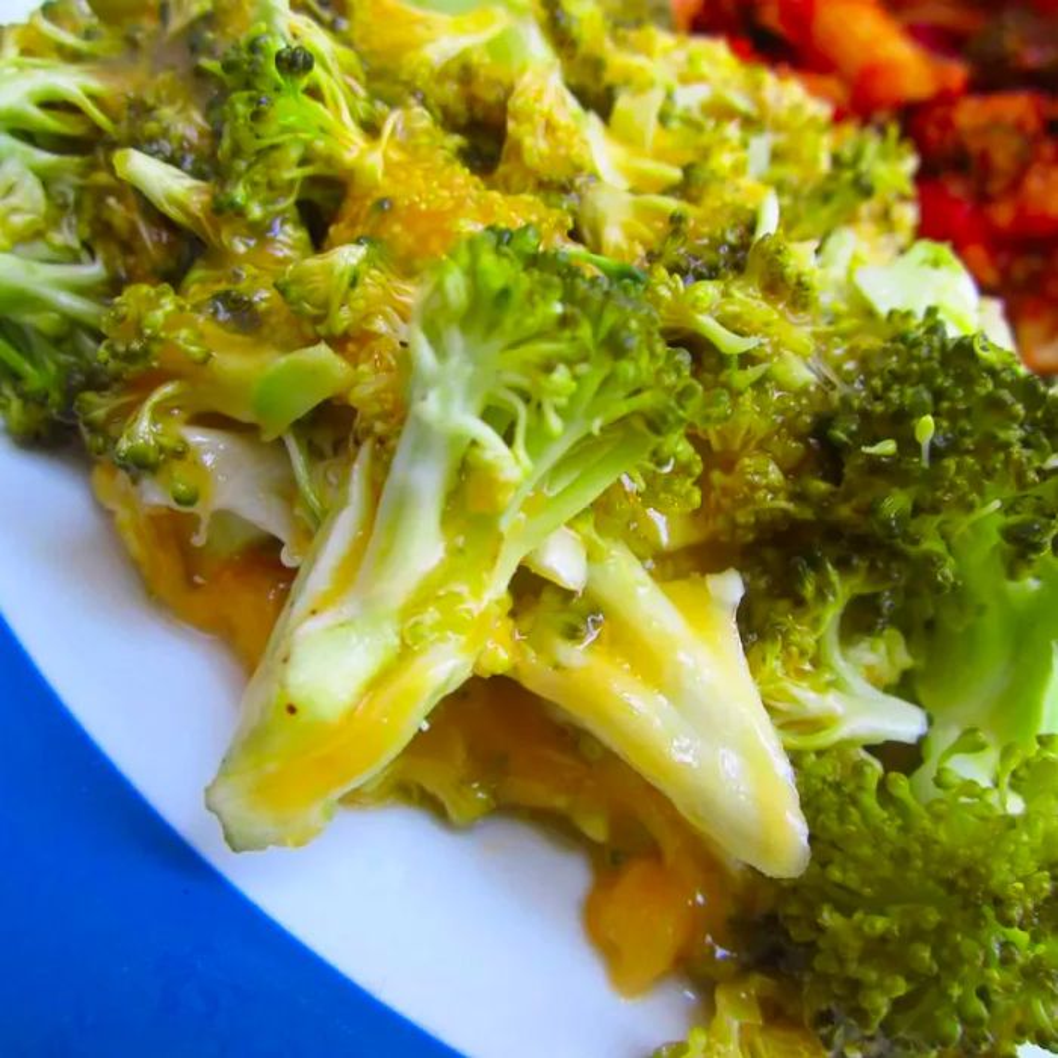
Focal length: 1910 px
the broccoli stem located at (676, 705) camera depth (centimetres): 17.6
measured depth of the chopped broccoli piece located at (449, 516) (centimetres): 16.6
depth reading for the spot at pixel (215, 41) (centimetres): 19.3
camera range to the spot at pixel (983, 531) (centimetres): 18.7
3D dist the spot at pixel (215, 41) to the chopped broccoli piece located at (449, 516) (centimetres): 6.0
the spot at pixel (983, 531) → the broccoli stem located at (676, 705) length (centimetres): 3.6
distance from the spot at pixel (141, 567) to the spot at pixel (854, 541) (centimetres): 6.9
